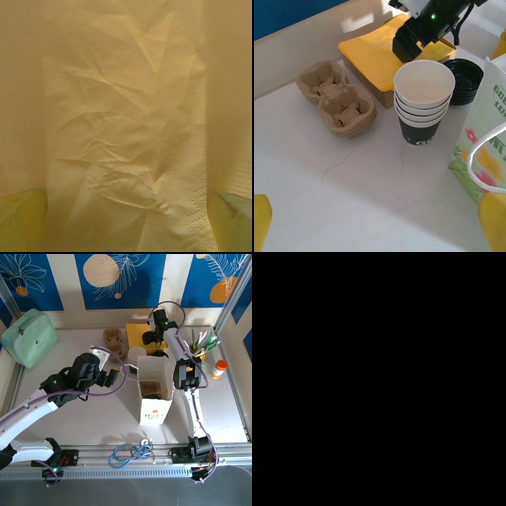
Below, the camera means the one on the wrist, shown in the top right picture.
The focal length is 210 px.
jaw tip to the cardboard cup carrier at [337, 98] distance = 14.5 inches
